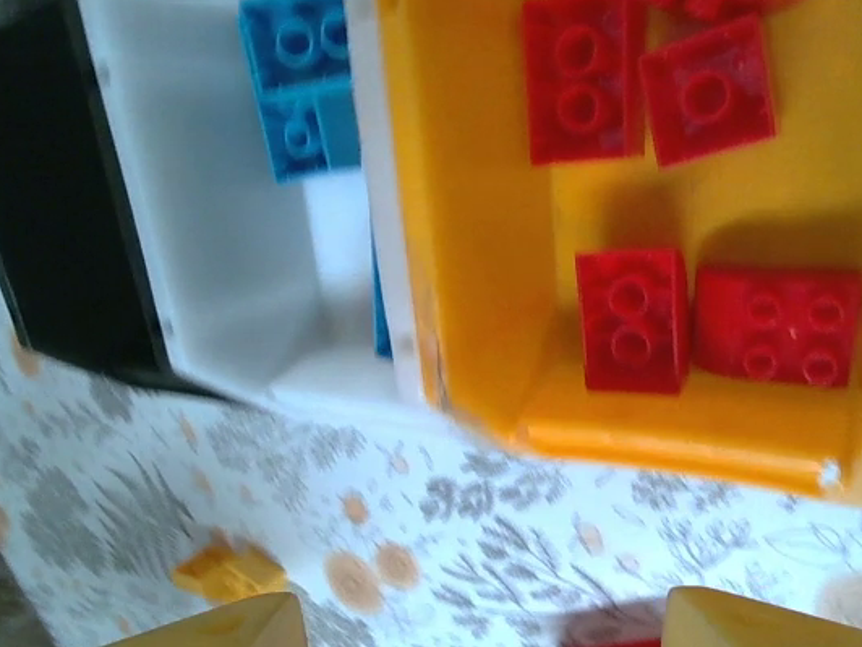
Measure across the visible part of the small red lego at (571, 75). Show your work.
Physical span ~ 3.2 cm
Opposite edges: (527, 78), (632, 71)
Span in pixels = sqrt((632 - 527)**2 + (78 - 71)**2) = 105 px
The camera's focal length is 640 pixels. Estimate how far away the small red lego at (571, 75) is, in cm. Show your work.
Depth = focal length * physical span / span in pixels = 640 * 3.2 / 105 = 19.5 cm
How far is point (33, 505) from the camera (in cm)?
57.0
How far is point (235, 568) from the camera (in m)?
0.394
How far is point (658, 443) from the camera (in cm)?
19.4
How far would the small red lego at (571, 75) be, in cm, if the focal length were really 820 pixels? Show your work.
Depth = focal length * physical span / span in pixels = 820 * 3.2 / 105 = 25.0 cm
